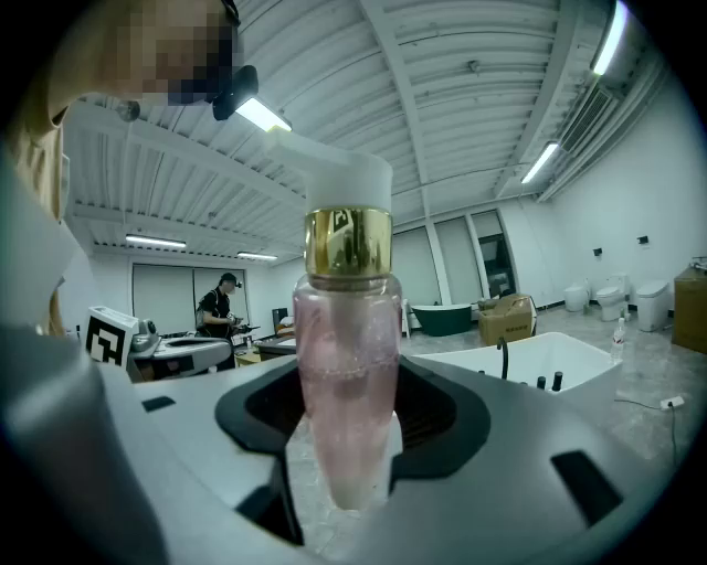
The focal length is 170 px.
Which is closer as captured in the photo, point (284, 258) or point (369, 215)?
point (369, 215)

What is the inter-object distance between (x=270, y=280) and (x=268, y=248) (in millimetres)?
1970

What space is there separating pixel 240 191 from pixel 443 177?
3285 mm

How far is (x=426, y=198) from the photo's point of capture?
283.3 cm

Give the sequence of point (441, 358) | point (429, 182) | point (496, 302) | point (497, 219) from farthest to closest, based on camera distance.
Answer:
point (497, 219)
point (496, 302)
point (429, 182)
point (441, 358)

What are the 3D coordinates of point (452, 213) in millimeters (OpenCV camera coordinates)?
(2406, -1559, 3565)

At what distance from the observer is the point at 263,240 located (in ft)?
12.944

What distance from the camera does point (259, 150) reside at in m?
1.444

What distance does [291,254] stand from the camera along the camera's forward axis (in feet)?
18.105

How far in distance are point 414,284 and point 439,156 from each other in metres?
2.863

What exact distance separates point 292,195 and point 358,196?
2.737m

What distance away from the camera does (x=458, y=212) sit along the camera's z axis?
3.494 metres

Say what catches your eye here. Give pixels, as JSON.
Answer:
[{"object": "pink bottle", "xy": [344, 363]}]

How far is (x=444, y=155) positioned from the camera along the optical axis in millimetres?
1894

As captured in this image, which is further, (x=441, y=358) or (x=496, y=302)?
(x=496, y=302)

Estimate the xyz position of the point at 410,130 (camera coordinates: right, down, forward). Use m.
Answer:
(0.594, -1.538, 1.355)

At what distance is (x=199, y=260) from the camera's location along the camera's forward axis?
389.2 cm

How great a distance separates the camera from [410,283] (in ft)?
13.376
